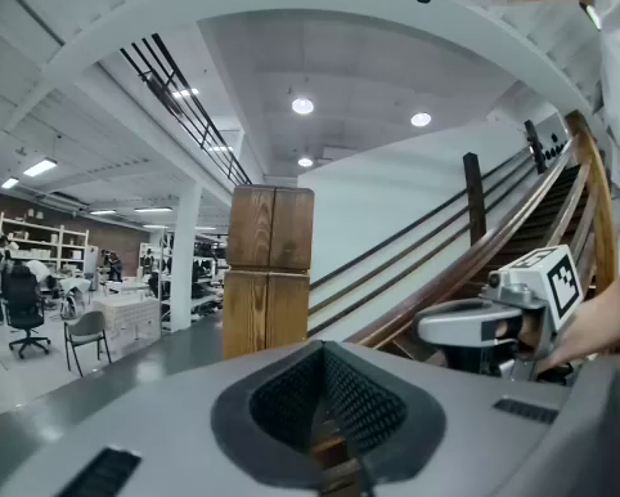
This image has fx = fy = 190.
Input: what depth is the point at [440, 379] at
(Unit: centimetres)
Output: 6.0
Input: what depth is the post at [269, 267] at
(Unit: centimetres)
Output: 33.4
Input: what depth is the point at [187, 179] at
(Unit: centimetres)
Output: 269.4
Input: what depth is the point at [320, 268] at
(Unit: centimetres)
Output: 173.4
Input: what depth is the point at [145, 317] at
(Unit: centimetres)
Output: 217.7
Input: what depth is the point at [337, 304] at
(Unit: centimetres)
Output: 173.9
